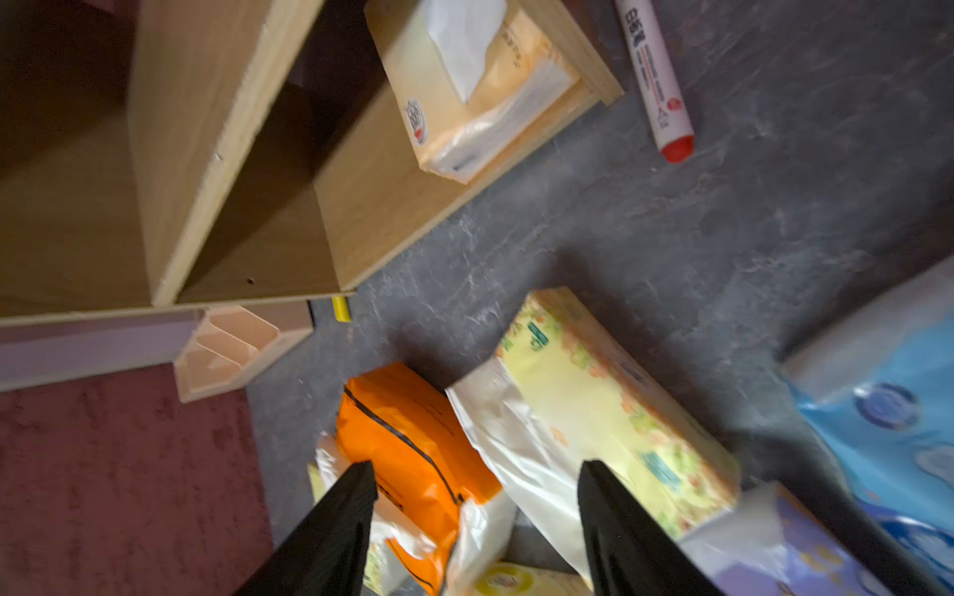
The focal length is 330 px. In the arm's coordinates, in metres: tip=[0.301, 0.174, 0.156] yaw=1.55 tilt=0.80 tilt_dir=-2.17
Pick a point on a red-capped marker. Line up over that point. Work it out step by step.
Red-capped marker: at (656, 78)
Going straight down, the gripper lands at: (598, 391)
Offset right in the picture ≈ 0.014 m
Offset up in the picture ≈ 0.149 m
Picture right, in the arm's axes = (cos(yaw), sin(yaw)) = (cos(1.55), sin(1.55)) = (0.021, 1.000)
Picture up, in the arm's axes = (-sin(yaw), cos(yaw)) = (-1.000, 0.021)
Move = offset right × picture right + offset up × picture up = 0.014 × (0.021, 1.000) + 0.149 × (-1.000, 0.021) = (-0.149, 0.017) m
Goal = tip + move = (0.301, 0.174) + (-0.149, 0.017) = (0.152, 0.191) m
Length of the move = √((-0.149)² + 0.017²) = 0.150 m
Lined up to begin with (within 0.02 m)? 0.150 ≥ 0.02, so no
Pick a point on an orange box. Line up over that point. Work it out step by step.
Orange box: at (413, 439)
Going straight down, the gripper lands at: (598, 391)
Offset right in the picture ≈ -0.127 m
Offset up in the picture ≈ -0.058 m
Picture right, in the arm's axes = (cos(yaw), sin(yaw)) = (cos(1.55), sin(1.55)) = (0.021, 1.000)
Picture up, in the arm's axes = (-sin(yaw), cos(yaw)) = (-1.000, 0.021)
Move = offset right × picture right + offset up × picture up = -0.127 × (0.021, 1.000) + (-0.058) × (-1.000, 0.021) = (0.055, -0.128) m
Goal = tip + move = (0.301, 0.174) + (0.055, -0.128) = (0.356, 0.046) m
Length of the move = √(0.055² + (-0.128)²) = 0.139 m
Lined up to begin with (within 0.02 m)? 0.139 ≥ 0.02, so no
